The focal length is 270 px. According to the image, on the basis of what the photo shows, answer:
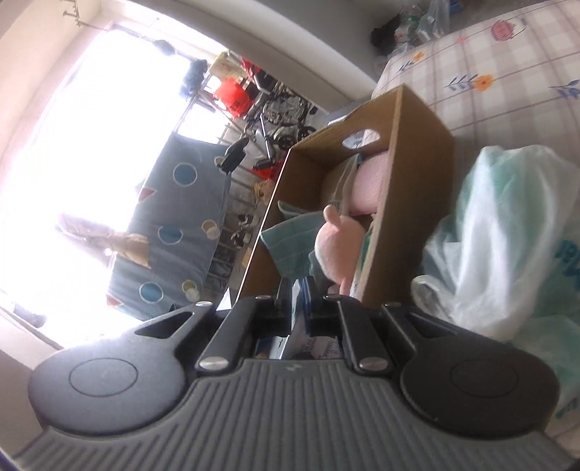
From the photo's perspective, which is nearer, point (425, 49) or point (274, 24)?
point (425, 49)

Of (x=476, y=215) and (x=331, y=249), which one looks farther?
(x=331, y=249)

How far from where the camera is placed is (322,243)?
0.35m

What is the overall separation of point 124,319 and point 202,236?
3.818 ft

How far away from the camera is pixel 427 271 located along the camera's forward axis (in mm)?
202

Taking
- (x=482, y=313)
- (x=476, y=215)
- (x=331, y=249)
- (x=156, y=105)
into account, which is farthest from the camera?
(x=156, y=105)

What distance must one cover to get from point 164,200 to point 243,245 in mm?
825

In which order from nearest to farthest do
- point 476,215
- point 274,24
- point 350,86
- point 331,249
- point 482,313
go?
point 482,313
point 476,215
point 331,249
point 274,24
point 350,86

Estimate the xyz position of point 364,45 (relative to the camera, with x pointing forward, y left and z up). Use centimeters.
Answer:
(143.8, -44.7, 112.0)

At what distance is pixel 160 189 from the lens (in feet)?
7.20

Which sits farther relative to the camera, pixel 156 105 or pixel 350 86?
pixel 156 105

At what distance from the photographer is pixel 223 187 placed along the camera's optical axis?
2448mm

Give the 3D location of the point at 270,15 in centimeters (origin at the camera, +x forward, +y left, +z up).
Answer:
(119.0, 13.3, 113.8)

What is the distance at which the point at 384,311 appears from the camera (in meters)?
0.08

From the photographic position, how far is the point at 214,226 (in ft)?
7.95

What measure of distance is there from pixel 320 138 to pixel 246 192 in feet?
7.07

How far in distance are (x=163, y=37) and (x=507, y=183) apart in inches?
126.31

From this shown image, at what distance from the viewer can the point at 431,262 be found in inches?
7.85

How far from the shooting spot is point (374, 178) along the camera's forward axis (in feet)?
1.31

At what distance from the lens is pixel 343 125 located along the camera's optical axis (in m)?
0.41

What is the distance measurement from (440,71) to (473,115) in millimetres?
157

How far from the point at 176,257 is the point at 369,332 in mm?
2469

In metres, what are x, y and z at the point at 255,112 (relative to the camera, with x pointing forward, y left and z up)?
(2.000, 0.306, 0.842)
